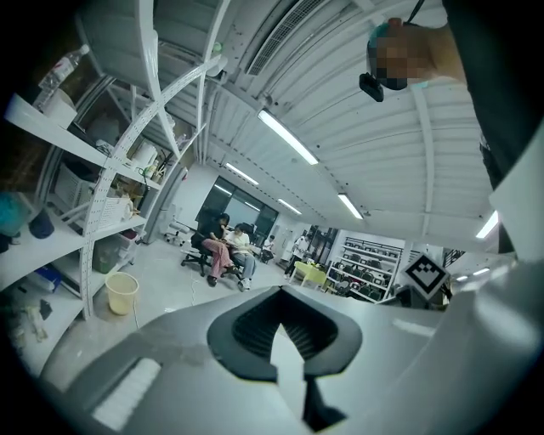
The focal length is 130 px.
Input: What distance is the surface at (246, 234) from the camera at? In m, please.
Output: I'd say 2.512m.
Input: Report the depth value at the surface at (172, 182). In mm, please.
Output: It's roughly 1707mm from the lens.
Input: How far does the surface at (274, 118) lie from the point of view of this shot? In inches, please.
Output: About 55.1in from the camera.
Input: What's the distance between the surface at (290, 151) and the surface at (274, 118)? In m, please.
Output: Roughly 1.099m.
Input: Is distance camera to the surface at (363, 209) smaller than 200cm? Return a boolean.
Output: false
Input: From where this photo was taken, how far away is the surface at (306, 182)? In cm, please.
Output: That's 329.6cm.
